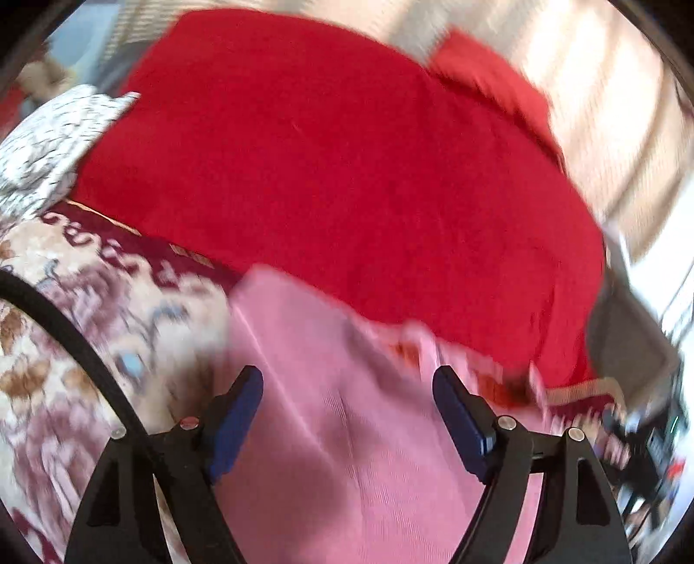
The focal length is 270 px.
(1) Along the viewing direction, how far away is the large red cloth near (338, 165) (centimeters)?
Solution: 40.1 cm
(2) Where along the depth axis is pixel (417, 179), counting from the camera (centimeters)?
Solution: 42.3 cm
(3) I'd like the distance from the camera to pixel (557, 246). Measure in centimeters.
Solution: 48.1 cm
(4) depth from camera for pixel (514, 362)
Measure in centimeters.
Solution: 47.6 cm
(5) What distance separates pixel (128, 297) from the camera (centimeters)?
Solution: 24.0 cm
